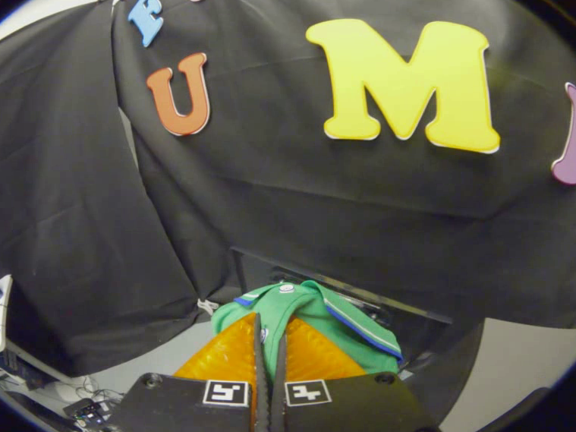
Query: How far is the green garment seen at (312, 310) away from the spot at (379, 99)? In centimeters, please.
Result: 45.5 centimeters
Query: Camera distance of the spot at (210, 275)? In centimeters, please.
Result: 113.7 centimeters
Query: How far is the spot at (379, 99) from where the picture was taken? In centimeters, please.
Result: 40.4 centimeters
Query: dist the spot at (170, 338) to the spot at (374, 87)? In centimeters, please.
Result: 155.3 centimeters
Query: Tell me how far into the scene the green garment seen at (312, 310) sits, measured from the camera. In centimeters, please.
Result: 13.4 centimeters
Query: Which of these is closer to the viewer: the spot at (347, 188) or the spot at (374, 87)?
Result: the spot at (374, 87)
